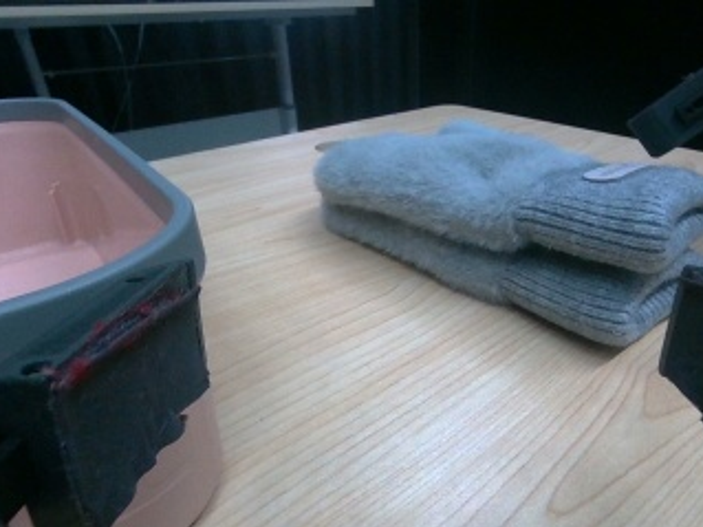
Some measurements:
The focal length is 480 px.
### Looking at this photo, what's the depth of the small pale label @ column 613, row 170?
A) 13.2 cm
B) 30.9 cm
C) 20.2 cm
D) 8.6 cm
C)

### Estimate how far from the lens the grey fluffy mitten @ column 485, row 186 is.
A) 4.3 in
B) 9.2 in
B)

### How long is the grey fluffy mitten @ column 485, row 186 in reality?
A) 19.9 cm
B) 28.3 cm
A)

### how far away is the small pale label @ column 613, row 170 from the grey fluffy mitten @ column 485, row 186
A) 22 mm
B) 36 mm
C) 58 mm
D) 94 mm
C)

